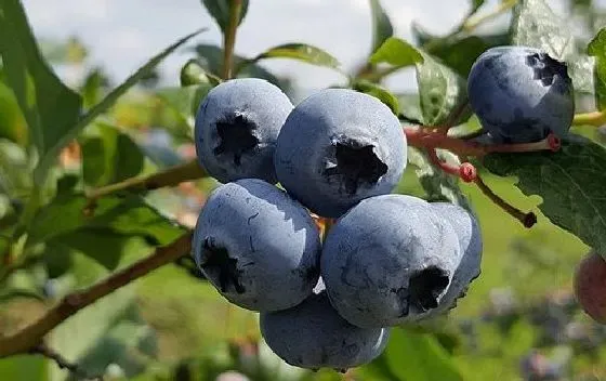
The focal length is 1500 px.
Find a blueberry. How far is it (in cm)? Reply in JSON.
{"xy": [389, 261], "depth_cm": 16.5}
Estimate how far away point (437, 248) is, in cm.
16.8
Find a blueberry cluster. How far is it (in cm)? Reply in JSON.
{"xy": [288, 241], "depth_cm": 16.7}
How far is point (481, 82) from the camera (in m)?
0.184
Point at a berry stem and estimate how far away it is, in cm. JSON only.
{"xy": [472, 146], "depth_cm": 18.6}
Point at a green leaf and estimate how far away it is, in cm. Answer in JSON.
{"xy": [104, 104], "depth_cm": 21.6}
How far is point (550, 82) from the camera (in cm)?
18.1
